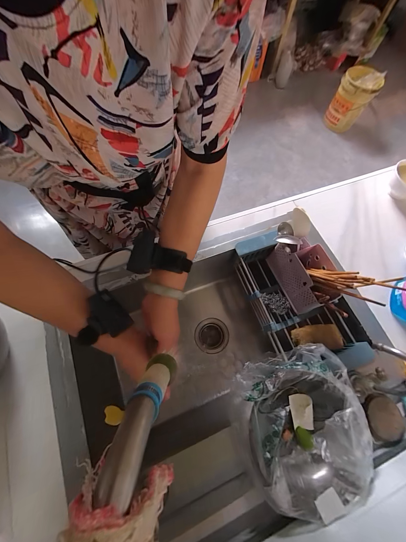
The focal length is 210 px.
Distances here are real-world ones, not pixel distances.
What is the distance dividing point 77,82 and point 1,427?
0.632 metres

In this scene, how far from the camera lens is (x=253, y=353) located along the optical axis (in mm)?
743

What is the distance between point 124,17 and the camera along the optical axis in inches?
6.09

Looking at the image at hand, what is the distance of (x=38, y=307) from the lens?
11.52 inches

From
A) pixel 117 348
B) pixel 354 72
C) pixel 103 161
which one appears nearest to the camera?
pixel 103 161

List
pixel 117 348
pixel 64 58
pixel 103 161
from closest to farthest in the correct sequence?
pixel 64 58 → pixel 103 161 → pixel 117 348

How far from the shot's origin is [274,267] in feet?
1.969

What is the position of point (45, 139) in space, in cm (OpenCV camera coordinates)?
(-15.7, -13.1, 20.9)

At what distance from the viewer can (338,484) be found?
342 mm

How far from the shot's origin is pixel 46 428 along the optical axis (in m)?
0.401

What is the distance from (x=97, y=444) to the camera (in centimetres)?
40.9

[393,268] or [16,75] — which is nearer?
[16,75]

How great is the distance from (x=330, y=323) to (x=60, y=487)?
26.05 inches

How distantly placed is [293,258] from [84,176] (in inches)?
17.83

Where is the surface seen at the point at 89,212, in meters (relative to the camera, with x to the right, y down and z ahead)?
(-0.274, -0.140, 0.503)

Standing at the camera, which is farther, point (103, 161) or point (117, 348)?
point (117, 348)

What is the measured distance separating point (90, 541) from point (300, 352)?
1.522 ft

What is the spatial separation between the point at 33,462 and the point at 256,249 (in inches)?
24.84

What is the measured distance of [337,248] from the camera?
1.910 ft

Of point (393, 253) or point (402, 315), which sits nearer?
point (402, 315)

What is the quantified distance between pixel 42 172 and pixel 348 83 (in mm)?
2476

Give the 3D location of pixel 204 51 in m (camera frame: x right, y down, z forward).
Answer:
(0.001, -0.200, 0.192)

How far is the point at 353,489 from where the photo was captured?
337 millimetres
